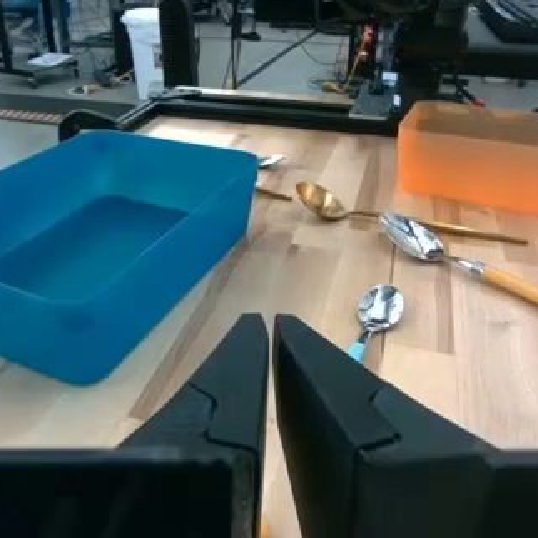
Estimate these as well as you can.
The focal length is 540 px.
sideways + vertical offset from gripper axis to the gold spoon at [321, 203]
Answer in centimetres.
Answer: right: 8.4, then down: 8.4
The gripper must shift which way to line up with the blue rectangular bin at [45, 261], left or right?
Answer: left
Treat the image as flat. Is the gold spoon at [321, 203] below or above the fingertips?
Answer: above
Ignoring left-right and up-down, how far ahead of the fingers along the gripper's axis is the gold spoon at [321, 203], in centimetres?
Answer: 39.6
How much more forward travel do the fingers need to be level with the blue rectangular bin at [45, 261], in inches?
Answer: 12.6
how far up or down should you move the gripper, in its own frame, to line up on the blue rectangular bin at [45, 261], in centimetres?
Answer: down: 11.3
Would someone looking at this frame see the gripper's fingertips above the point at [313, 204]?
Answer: no
